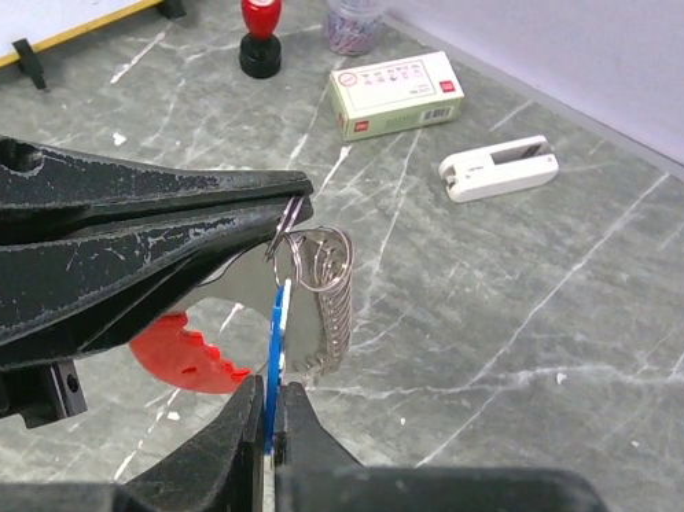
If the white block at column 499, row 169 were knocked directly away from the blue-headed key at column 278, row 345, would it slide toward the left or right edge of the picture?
Right
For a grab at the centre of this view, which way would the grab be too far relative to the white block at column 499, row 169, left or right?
Left
